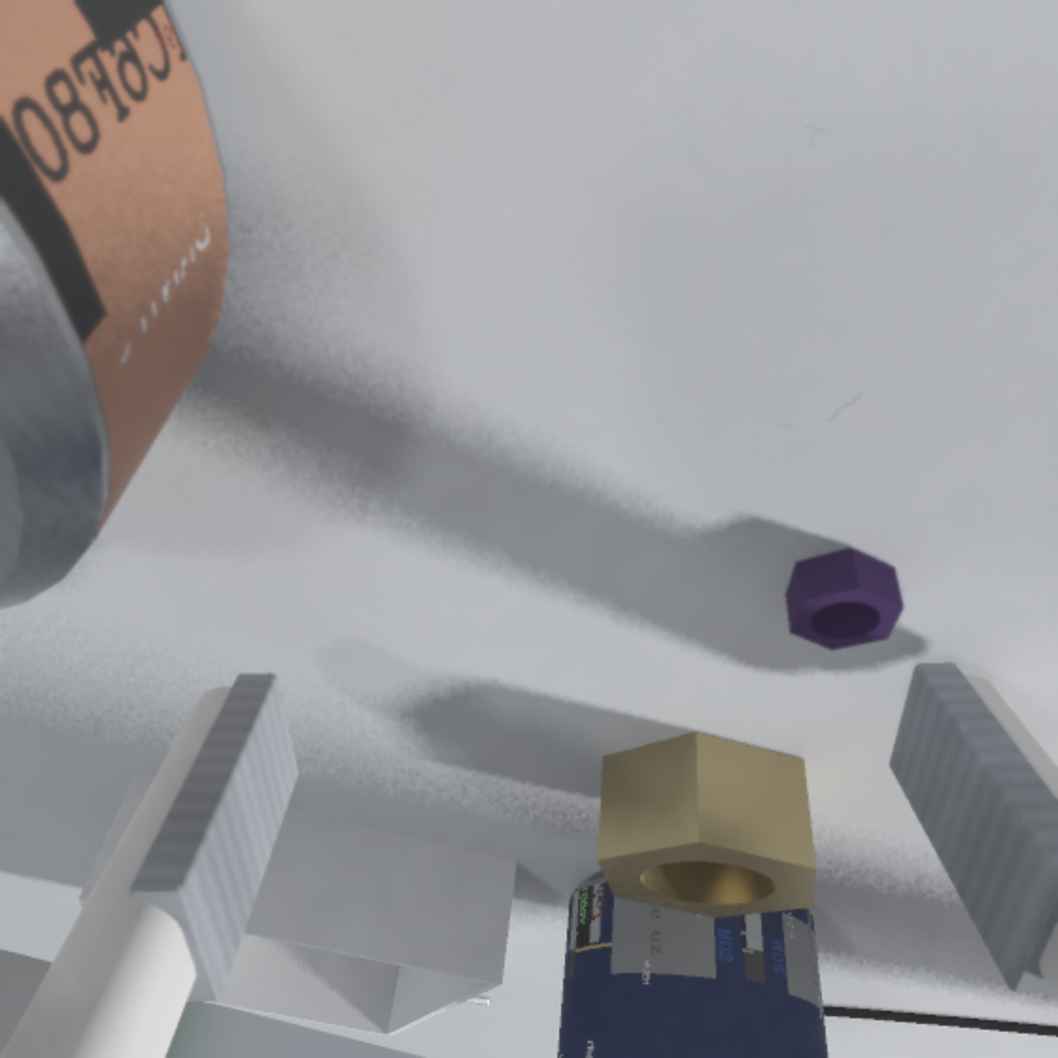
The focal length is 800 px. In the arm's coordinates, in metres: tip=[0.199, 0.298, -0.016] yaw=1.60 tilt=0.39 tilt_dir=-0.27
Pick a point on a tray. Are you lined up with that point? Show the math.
Tray: at (359, 915)
Going straight down, the gripper lands at: (598, 648)
Gap right in the picture ≈ -0.053 m
Gap up in the picture ≈ -0.099 m
Picture right, in the arm's axes = (cos(yaw), sin(yaw)) = (cos(1.60), sin(1.60)) = (-0.029, 1.000)
Picture up, in the arm's axes = (-sin(yaw), cos(yaw)) = (-1.000, -0.029)
Move = gap right * picture right + gap up * picture up = -0.053 * (-0.029, 1.000) + (-0.099) * (-1.000, -0.029) = (0.101, -0.050) m
New position = tip + move = (0.199, 0.298) + (0.101, -0.050) = (0.300, 0.248) m
Distance to move = sqrt(0.101^2 + (-0.050)^2) = 0.113 m
Lined up (within 0.02 m)? 0.113 >= 0.02, so no
